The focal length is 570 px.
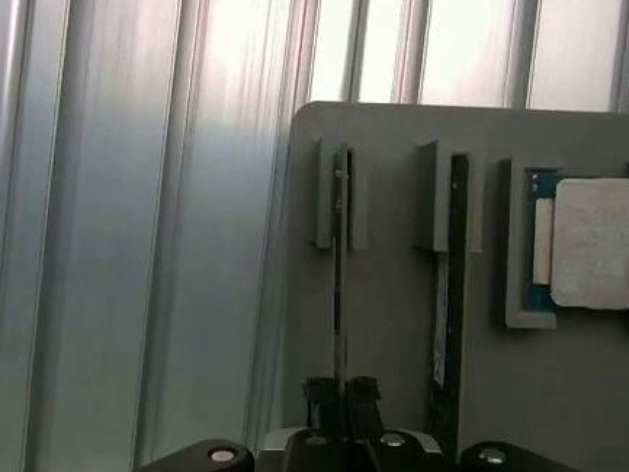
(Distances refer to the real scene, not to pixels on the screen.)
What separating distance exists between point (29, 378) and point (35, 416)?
1.4cm

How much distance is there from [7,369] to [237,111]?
125 mm

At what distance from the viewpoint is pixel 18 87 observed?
7.91 inches

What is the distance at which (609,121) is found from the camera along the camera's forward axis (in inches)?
8.05

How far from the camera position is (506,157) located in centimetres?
20.0

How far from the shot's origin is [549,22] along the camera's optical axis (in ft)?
0.681

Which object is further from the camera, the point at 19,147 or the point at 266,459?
the point at 19,147

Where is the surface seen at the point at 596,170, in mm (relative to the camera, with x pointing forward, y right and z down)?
(203, 99, -23)

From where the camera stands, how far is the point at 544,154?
0.662 ft

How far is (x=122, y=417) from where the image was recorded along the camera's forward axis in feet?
0.675

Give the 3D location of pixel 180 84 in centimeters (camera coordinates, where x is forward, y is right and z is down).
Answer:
(20.3, -4.8, -5.4)

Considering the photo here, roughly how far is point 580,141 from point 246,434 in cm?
15.9

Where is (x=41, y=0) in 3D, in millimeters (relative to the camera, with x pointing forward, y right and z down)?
(199, -98, -85)

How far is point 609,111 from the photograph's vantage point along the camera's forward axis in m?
0.210

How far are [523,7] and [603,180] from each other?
0.070 metres

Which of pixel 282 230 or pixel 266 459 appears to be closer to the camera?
pixel 266 459

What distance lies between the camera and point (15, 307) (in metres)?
0.203

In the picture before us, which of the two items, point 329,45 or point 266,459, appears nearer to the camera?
point 266,459

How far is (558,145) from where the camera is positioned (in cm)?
20.3

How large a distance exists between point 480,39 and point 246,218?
107mm

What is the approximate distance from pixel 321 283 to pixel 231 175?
1.98 inches
